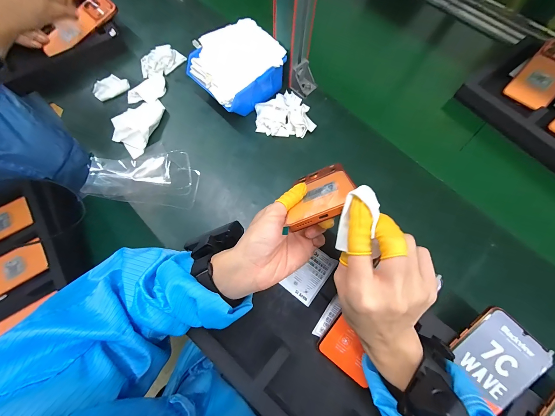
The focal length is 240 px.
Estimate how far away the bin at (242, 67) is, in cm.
42.1
